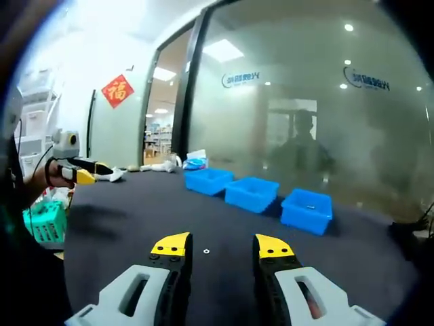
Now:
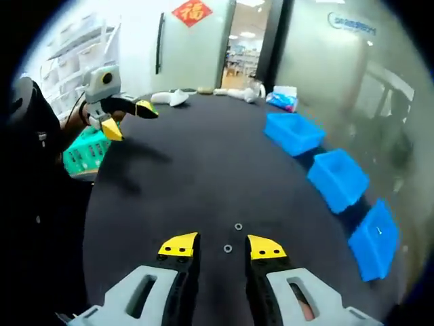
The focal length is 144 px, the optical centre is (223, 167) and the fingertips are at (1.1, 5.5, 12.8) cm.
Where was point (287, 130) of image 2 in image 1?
[203, 178]
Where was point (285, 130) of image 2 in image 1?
[201, 179]
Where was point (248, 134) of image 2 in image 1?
[174, 191]
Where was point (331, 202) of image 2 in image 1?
[251, 207]
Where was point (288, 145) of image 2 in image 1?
[206, 189]
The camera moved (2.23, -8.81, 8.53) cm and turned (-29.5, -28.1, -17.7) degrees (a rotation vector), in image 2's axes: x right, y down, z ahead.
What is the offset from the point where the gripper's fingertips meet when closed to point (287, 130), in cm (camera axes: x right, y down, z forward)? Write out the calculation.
Match in image 1: (203, 178)
Lens distortion: too large to triangulate
Estimated depth ≈ 29.6 cm
Right of the camera ≈ 14.6 cm
Down from the camera ≈ -8.4 cm
From the fingertips = (right, down, depth) − fingertips = (14.6, -8.4, 29.6) − (1.1, 5.5, 12.8) = (13.5, -13.9, 16.8) cm
Between the fingers? no
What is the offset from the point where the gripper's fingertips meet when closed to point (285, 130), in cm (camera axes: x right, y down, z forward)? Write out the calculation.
Match in image 1: (201, 179)
Lens distortion: too large to triangulate
Estimated depth ≈ 30.0 cm
Right of the camera ≈ 14.1 cm
Down from the camera ≈ -8.5 cm
From the fingertips = (right, down, depth) − fingertips = (14.1, -8.5, 30.0) − (1.1, 5.5, 12.8) = (13.0, -14.0, 17.2) cm
Between the fingers? no
